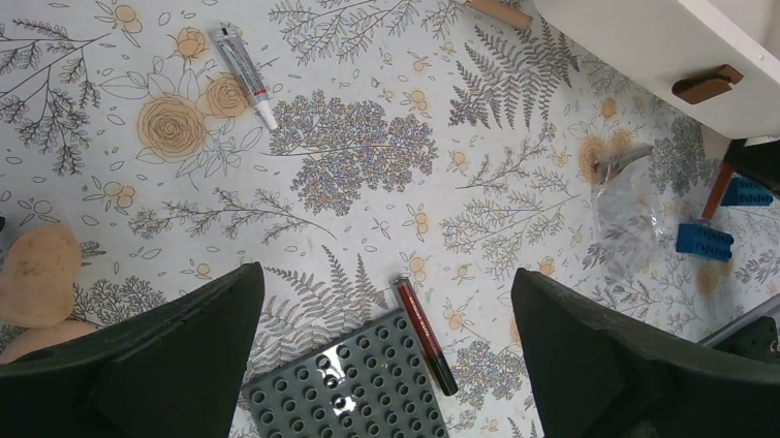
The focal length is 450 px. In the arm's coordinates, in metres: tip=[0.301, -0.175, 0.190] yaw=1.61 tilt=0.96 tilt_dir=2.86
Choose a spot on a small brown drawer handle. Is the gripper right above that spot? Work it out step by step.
Small brown drawer handle: at (696, 88)
Spot straight below the gripper: (285, 256)
Error right in the image ~ 0.267 m
Error up in the image ~ 0.121 m
Image right, in the arm's axes = (cos(yaw), sin(yaw)) = (cos(1.61), sin(1.61)) = (-0.039, 0.999)
Image up, in the arm's axes = (-sin(yaw), cos(yaw)) = (-0.999, -0.039)
Move = error right * image right + error up * image up = 0.267 * (-0.039, 0.999) + 0.121 * (-0.999, -0.039) = (-0.131, 0.262) m
New position = tip + move = (0.301, -0.175) + (-0.131, 0.262) = (0.170, 0.087) m
Length of the move = sqrt((-0.131)**2 + 0.262**2) = 0.293 m
Lined up (within 0.02 m)? 0.293 >= 0.02, so no
